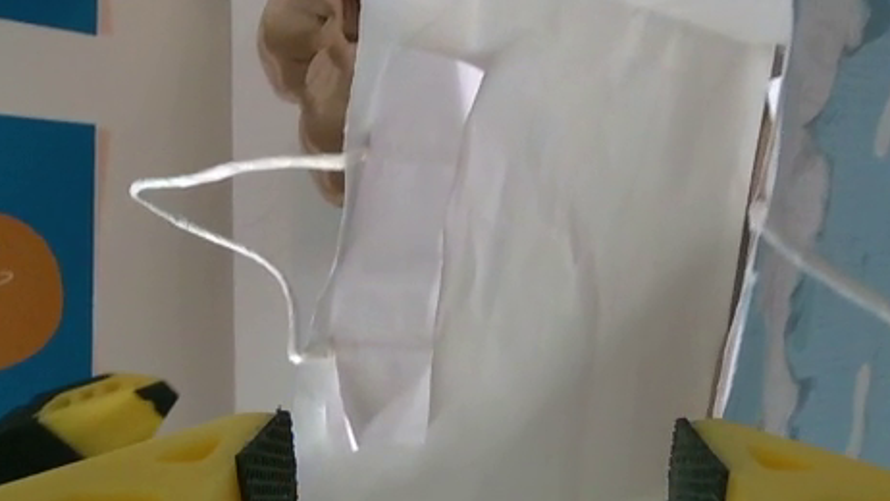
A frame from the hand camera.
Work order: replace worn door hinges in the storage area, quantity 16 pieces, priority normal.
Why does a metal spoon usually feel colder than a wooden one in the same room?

Metal conducts heat away from your hand faster than wood does.

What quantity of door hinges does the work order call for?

16 pieces

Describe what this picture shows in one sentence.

A white paper bag with cord handles is seen between the yellow and black fingers of a gripper, with blue surfaces on either side.

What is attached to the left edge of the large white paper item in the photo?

A white cord loop

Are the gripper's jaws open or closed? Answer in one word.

Open

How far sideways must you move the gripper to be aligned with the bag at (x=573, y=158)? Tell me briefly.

Approximately 3.5cm right.

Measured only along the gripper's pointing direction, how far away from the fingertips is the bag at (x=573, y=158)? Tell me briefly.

Around 19.1cm forward.

